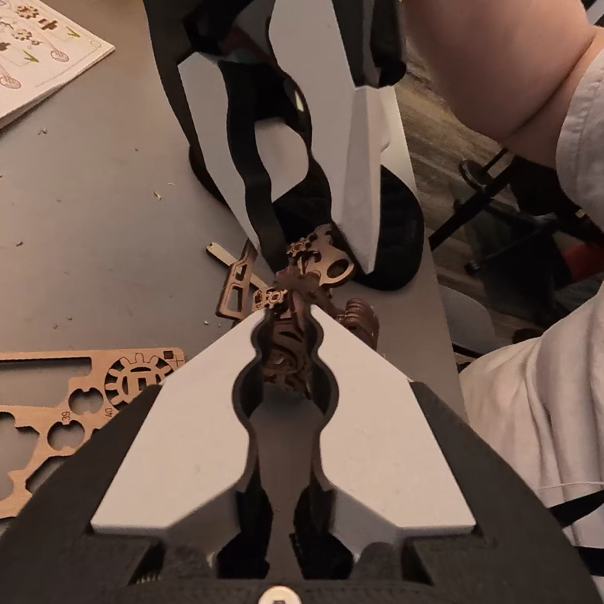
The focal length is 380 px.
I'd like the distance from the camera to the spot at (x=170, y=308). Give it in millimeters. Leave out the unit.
196
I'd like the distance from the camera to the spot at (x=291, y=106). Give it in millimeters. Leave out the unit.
190
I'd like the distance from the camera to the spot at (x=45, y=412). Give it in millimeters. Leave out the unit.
142
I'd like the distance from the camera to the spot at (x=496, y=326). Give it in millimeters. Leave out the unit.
1633
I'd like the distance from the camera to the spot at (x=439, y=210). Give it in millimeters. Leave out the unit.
1939
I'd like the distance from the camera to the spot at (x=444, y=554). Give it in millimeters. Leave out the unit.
56
